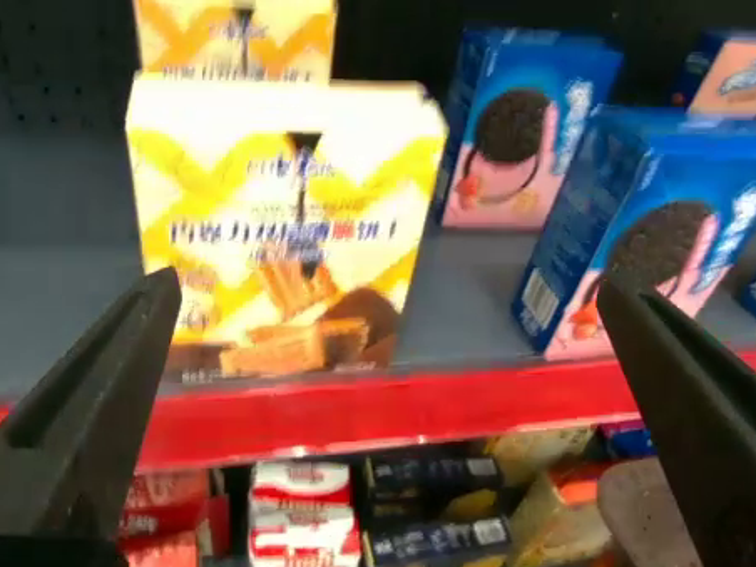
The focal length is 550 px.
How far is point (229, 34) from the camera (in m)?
0.324
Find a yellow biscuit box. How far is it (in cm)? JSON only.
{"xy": [283, 168], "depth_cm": 20.6}
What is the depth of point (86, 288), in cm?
32.7
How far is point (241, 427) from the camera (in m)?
0.287
